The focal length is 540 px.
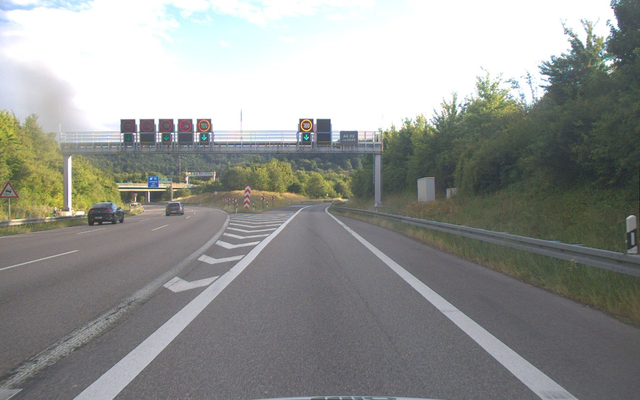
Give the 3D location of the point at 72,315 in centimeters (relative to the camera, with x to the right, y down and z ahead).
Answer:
(-333, 149, 710)

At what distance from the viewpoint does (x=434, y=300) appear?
8.56 meters

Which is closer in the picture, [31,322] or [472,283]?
[31,322]

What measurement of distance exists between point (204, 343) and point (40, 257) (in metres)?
11.0

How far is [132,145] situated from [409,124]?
2982 cm

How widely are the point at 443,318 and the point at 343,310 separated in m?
1.38

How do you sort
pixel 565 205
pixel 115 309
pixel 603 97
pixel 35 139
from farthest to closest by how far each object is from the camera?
pixel 35 139
pixel 565 205
pixel 603 97
pixel 115 309

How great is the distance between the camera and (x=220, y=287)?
31.2 feet

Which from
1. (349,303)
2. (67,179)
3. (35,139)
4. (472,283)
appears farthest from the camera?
(35,139)

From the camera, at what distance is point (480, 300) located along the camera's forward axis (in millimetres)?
8559

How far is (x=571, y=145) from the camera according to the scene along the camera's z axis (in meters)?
18.9

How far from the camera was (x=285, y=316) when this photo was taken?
7.17m

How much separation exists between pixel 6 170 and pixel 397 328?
144ft

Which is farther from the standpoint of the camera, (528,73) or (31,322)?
(528,73)

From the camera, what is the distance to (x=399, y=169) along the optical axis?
188 feet

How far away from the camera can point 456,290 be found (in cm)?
951

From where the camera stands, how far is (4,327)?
641 cm

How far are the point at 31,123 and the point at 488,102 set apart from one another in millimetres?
68280

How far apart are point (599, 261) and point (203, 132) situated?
46070 mm

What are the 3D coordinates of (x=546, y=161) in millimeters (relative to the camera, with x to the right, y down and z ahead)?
(8764, -1340, 21367)

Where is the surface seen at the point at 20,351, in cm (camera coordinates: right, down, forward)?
(-307, 148, 541)

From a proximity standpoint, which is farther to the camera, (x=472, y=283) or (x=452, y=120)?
(x=452, y=120)

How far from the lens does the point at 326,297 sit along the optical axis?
866 cm
